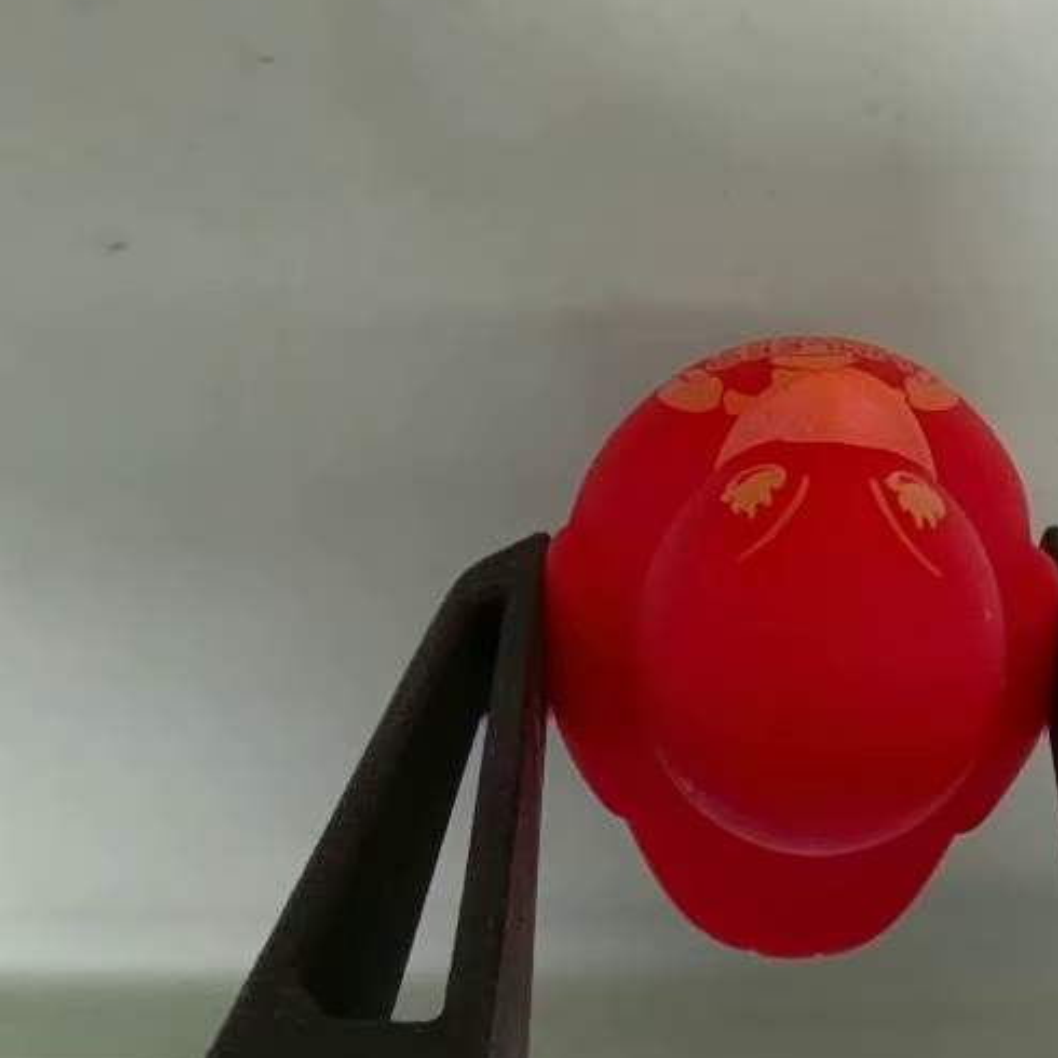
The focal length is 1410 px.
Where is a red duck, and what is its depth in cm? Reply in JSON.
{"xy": [806, 648], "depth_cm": 10.7}
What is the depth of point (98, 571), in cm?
14.7
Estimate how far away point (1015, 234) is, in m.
0.125
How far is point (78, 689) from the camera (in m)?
0.154
